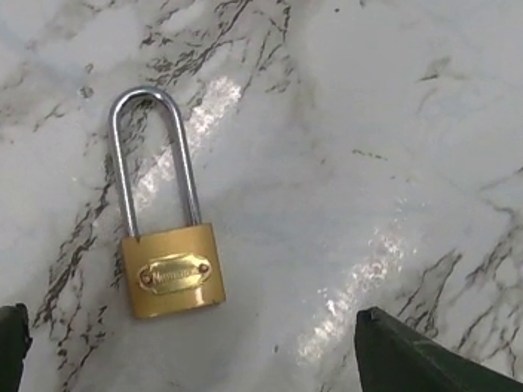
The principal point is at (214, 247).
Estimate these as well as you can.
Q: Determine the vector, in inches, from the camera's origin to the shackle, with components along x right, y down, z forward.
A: (-0.9, -2.0, 7.6)
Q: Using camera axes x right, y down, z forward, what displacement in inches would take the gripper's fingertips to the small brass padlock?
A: (-0.3, -0.5, 1.4)
